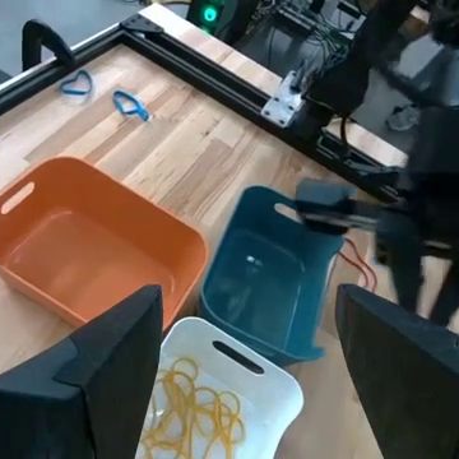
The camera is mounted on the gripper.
Which way and how far, horizontally and vertically, to line the fingers up with the white basket at (x=269, y=393) in centimeters? Digits only. Use signs: + is right and up.
[4.2, -23.6]
Is the target, the orange basket at (x=79, y=242), left or right of where the fingers are?
left
How far back from the lens is the teal basket at (x=267, y=278) in centimeters? Digits only.
54.7
find the forward offset of the white basket at (x=269, y=393) from the fingertips along the tool axis
(in centimeters) Digits only.
23.6
Sideways move to line up with the teal basket at (x=267, y=278), please. (in centimeters) Digits only. Count right as positive.
5.5
Measured only along the gripper's pointing direction, how far away from the fingertips is the orange basket at (x=79, y=242) in centimeters? Digits only.
35.3
